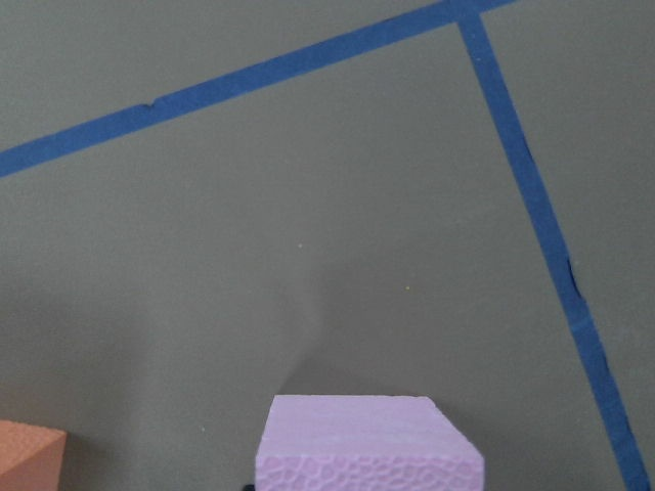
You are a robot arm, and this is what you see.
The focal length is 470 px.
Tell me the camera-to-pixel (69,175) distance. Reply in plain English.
Seen from the camera, pixel (69,175) lies at a depth of 0.188 metres.

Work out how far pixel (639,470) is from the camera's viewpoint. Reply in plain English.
Looking through the camera, pixel (639,470) is about 0.186 metres away.

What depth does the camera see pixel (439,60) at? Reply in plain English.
In this image, the depth of pixel (439,60) is roughly 0.191 metres.

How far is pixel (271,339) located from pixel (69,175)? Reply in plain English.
A straight line from pixel (271,339) to pixel (69,175) would be 0.103 metres long.

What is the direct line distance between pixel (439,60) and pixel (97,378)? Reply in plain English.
The segment joining pixel (439,60) and pixel (97,378) has a length of 0.186 metres.

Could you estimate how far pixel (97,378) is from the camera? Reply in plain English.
The estimated depth of pixel (97,378) from the camera is 0.186 metres.

